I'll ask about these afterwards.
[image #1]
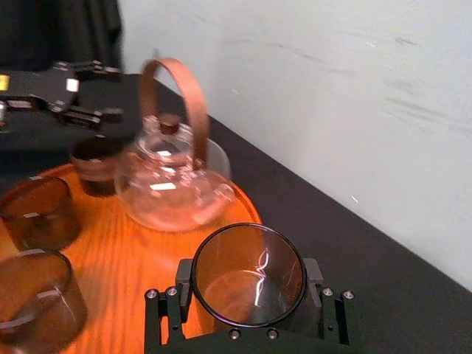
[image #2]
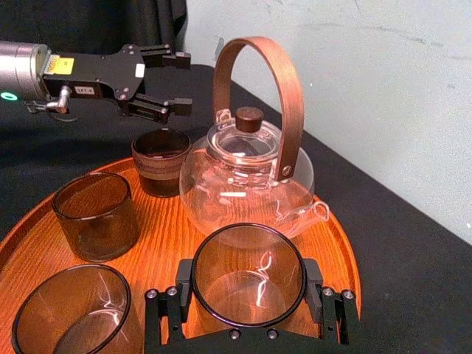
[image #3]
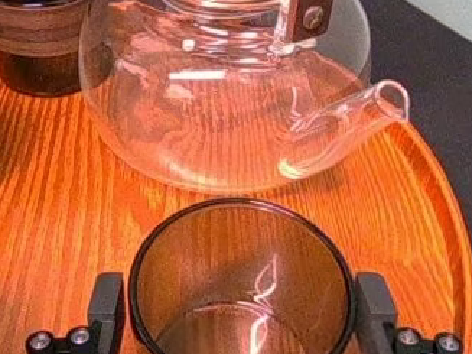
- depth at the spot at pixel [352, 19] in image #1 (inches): 13.2
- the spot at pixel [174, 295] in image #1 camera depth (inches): 6.0
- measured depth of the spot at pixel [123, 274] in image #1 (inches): 11.8
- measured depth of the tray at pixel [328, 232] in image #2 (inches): 12.4
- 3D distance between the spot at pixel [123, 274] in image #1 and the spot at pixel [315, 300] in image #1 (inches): 8.6
